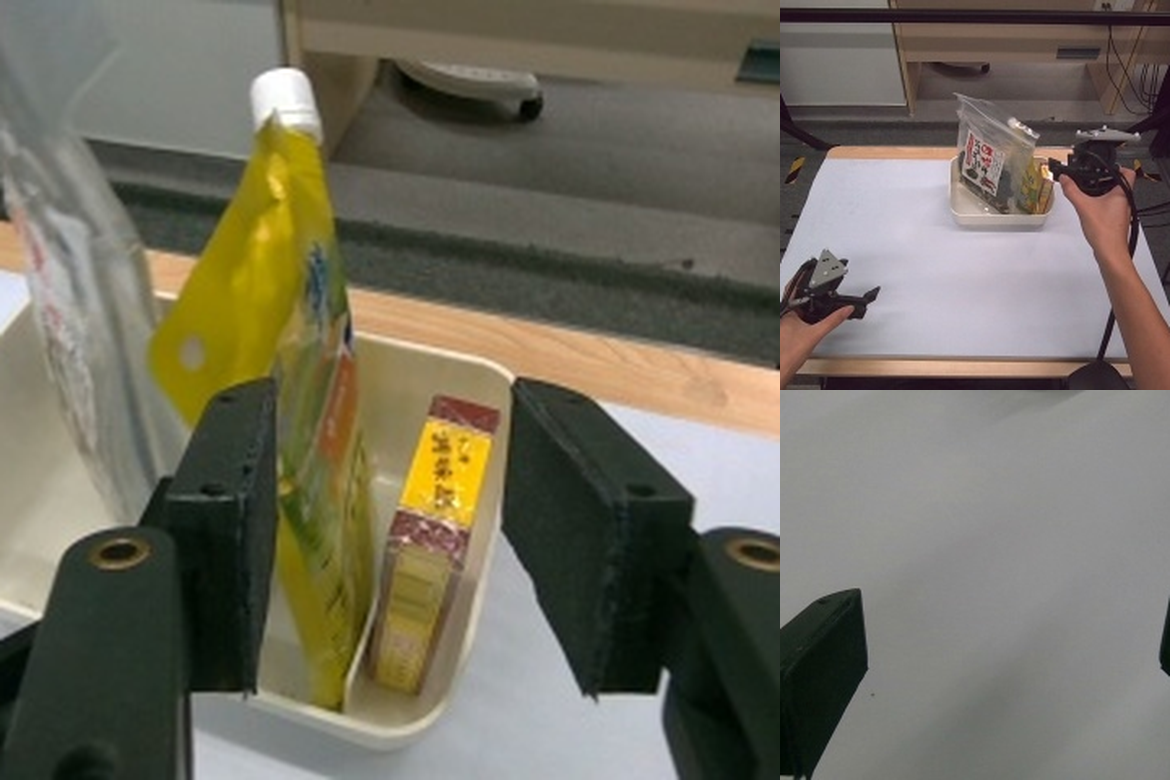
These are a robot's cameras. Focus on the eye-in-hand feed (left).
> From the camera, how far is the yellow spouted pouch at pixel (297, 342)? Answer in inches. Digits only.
7.3
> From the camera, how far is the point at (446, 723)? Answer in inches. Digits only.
11.4
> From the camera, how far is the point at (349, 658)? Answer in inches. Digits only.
9.6
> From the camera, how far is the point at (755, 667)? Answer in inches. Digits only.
2.2
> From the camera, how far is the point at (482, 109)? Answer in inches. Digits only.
72.3
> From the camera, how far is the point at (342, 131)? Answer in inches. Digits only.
68.5
